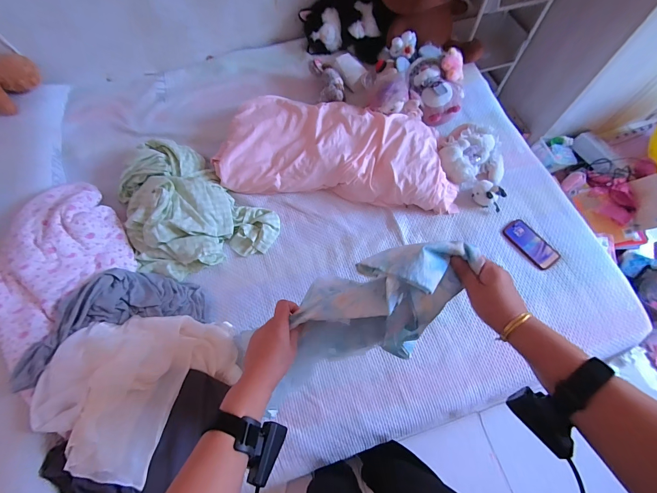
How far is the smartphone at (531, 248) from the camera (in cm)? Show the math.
Edge pixels: (507, 223), (553, 265)
Real size across the line of sight ≈ 19.8 cm
Apparent size = √((553 − 507)² + (265 − 223)²) = 62 px
Focal length ≈ 310 px
Distance from the camera = focal length × real size / apparent size = 310 × 19.8 / 62 = 99.0 cm
